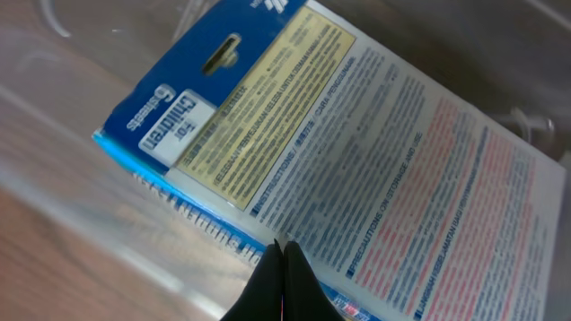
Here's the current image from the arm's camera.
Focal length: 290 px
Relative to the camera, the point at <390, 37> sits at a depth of 15.0 cm.
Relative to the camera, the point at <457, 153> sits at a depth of 12.6 cm.
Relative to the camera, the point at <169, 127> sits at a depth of 10.4 cm.
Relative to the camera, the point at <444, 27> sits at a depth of 14.6 cm.
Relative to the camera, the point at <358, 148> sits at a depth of 11.7 cm.
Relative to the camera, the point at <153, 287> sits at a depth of 20.9 cm.
